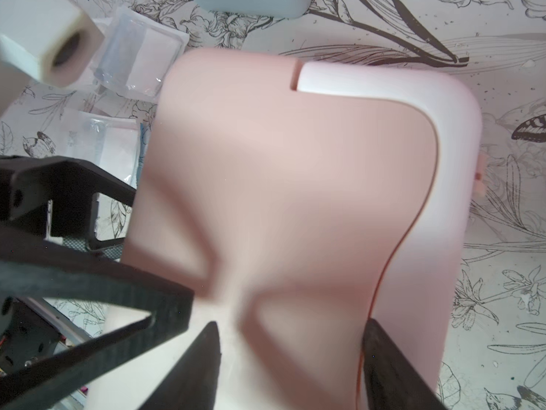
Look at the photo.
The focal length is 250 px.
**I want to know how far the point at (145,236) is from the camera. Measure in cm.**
About 12.6 centimeters.

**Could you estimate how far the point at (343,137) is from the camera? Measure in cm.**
About 10.4 centimeters.

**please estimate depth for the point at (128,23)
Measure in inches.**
About 12.7 inches.

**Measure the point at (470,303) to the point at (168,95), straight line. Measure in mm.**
About 282 millimeters.

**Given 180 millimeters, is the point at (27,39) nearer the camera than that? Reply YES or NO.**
YES.

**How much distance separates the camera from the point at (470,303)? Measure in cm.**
About 21.6 centimeters.

